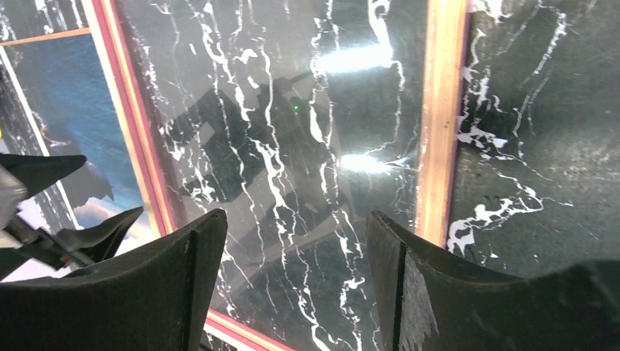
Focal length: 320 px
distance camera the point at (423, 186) Relative to the camera, the point at (423, 186) sits at a depth of 0.194 meters.
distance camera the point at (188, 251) Relative to the camera, the point at (188, 251) sits at a depth of 0.103 meters.
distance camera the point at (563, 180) Relative to the camera, the point at (563, 180) sits at a depth of 0.167 meters.
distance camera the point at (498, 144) Relative to the camera, the point at (498, 144) sits at a depth of 0.177 meters.
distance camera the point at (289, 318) Relative to the camera, the point at (289, 318) sits at a depth of 0.344 meters.
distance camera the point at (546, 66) Relative to the camera, the point at (546, 66) sits at a depth of 0.153 meters.
